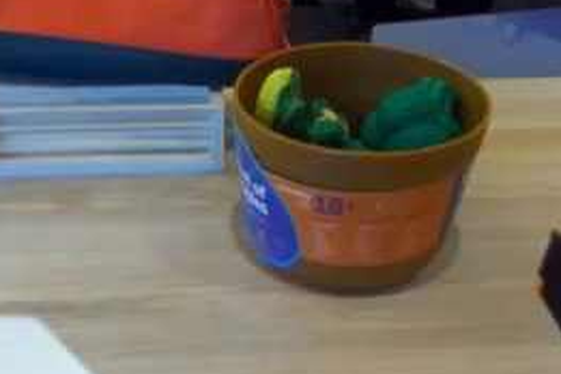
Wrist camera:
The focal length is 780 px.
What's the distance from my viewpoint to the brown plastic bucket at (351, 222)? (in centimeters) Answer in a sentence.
It's about 40.7 centimeters away.
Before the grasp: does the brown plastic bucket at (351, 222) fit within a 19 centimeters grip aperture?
yep
